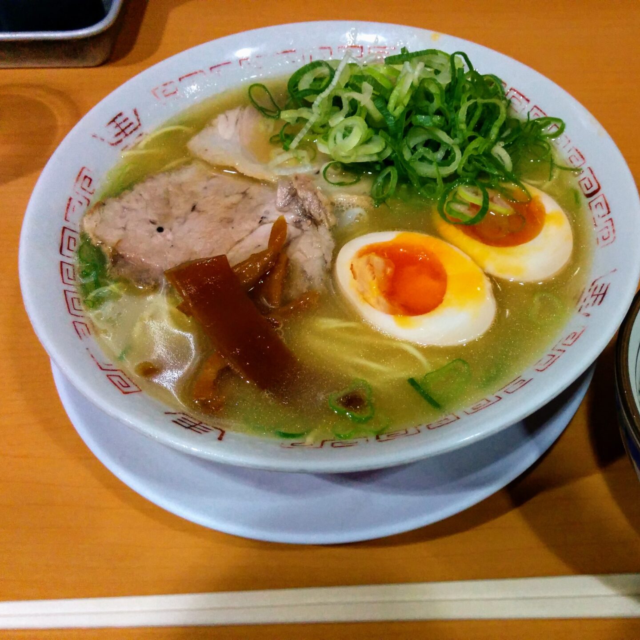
1. How far is the wooden chopstick at (355, 604) away from the soft-boiled egg half at (416, 288) in cm? Roughly is fine. Write numbers in words.
Ten centimetres
2. How far does the sliced chashu pork at (211, 224) lie from the point of view of this shot in cm? Roughly is fine. Write numbers in words.
Twenty-four centimetres
3. In terms of distance to the camera, which is greater: the soft-boiled egg half at (416, 288) or the wooden chopstick?
The soft-boiled egg half
4. what is distance between pixel (255, 86) and the white saucer plate at (325, 491)
Use cm. Roughly is fine. Write numbers in words.
Nineteen centimetres
5. From where the camera sits, does the white saucer plate lie nearer than pixel (255, 86)?
Yes
6. Now find how far pixel (487, 462) is from the sliced chashu pork at (211, 224). Use cm. Roughly is fine. Write numbers in words.
Thirteen centimetres
